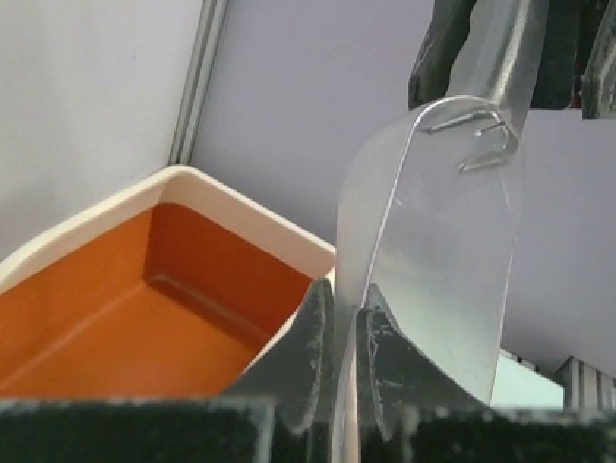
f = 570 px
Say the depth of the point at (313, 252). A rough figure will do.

about 65 cm

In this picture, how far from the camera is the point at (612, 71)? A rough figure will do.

about 17 cm

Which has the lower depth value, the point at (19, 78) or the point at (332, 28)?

the point at (19, 78)

